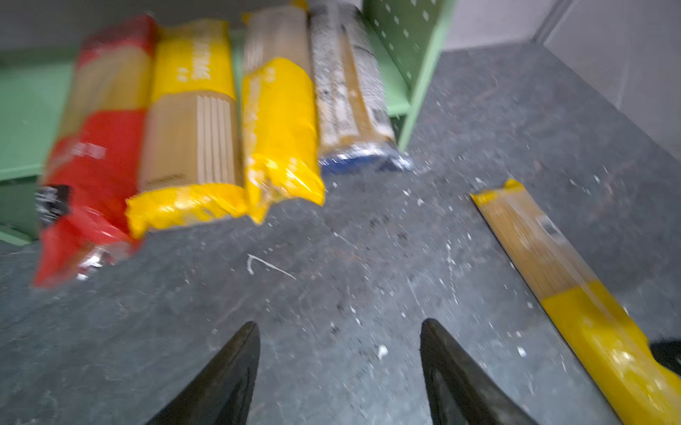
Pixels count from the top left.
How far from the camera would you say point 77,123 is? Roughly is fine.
Point 77,123 sits about 20 centimeters away.

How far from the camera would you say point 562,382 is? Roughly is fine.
Point 562,382 sits about 26 centimeters away.

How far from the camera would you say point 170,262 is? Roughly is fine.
Point 170,262 sits about 30 centimeters away.

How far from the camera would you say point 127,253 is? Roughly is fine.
Point 127,253 sits about 17 centimeters away.

